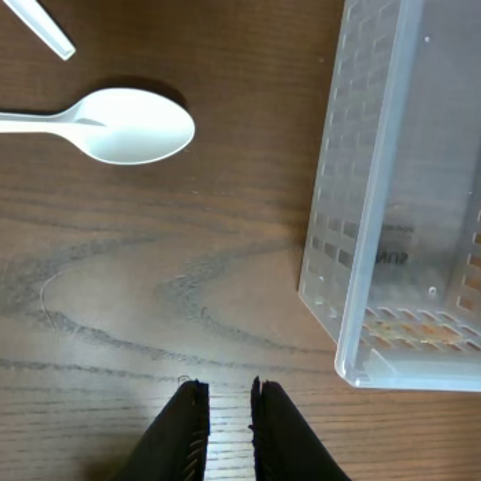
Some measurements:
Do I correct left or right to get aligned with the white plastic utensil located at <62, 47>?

left

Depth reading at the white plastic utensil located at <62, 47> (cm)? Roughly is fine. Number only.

22

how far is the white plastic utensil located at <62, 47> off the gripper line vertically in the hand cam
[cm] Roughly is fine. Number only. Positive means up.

6

